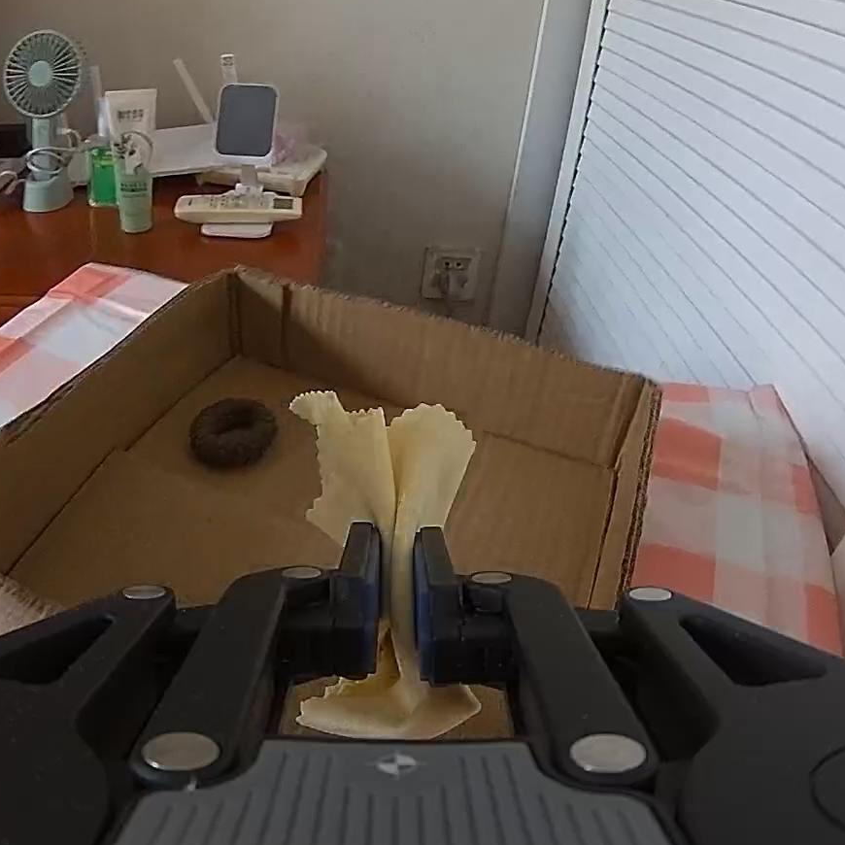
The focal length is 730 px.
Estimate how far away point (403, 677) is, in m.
0.115
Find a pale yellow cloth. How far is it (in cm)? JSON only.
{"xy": [391, 456], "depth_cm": 15.6}
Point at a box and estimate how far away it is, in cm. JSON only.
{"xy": [449, 341], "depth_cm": 38.8}
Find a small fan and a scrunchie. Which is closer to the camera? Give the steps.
Small fan: at (42, 78), depth ~ 70.3 cm
Scrunchie: at (233, 430), depth ~ 36.4 cm
Depths: 36.4 < 70.3
Closer to the camera: scrunchie
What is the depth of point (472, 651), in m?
0.090
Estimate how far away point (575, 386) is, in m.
0.376
